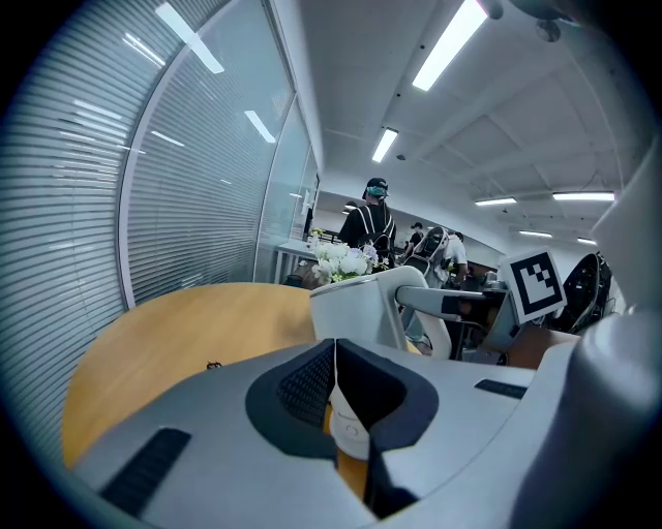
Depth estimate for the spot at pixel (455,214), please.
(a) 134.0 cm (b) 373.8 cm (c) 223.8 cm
b
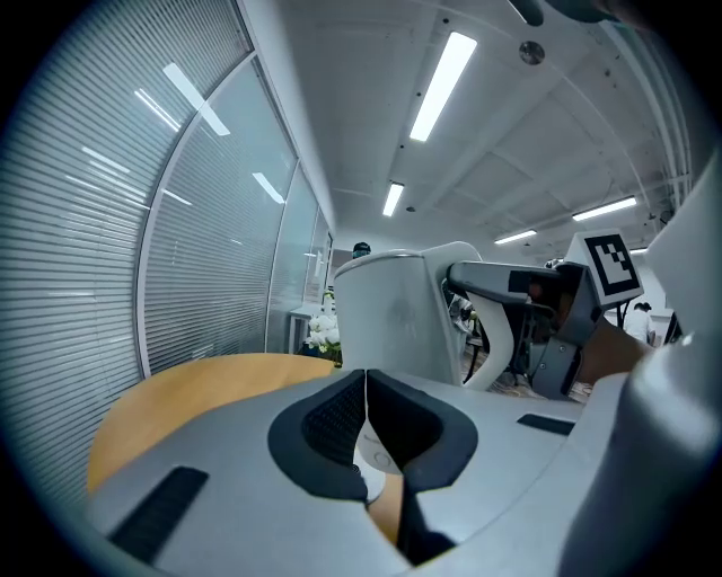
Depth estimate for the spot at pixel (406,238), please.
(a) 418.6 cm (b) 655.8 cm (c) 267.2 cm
a
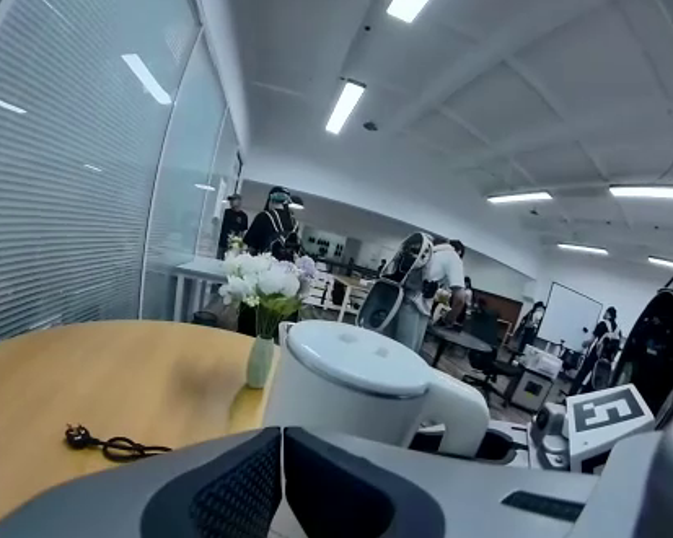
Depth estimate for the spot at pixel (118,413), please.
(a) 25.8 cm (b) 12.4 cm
a
